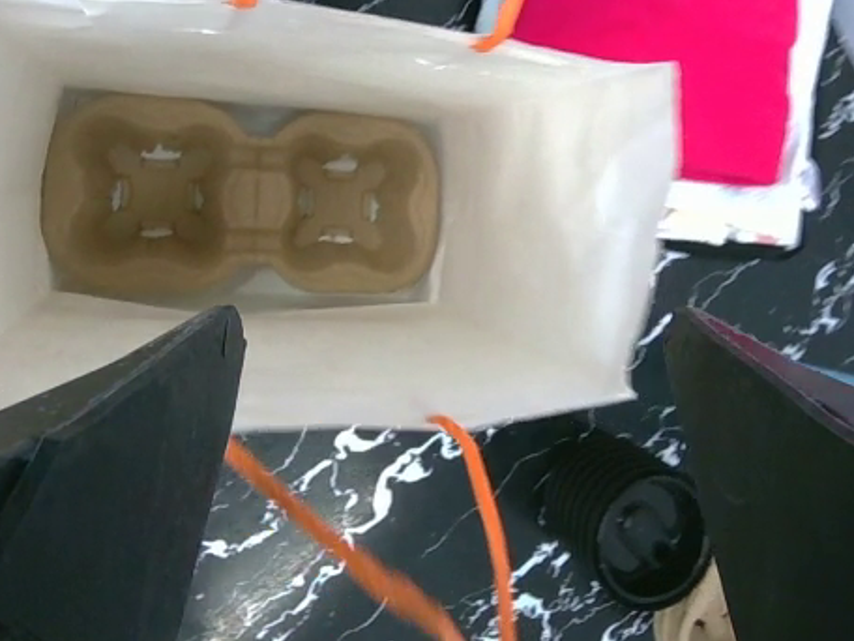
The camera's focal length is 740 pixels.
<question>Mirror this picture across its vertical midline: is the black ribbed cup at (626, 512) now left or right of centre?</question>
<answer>left</answer>
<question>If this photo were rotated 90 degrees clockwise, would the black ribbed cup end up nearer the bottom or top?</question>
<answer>bottom</answer>
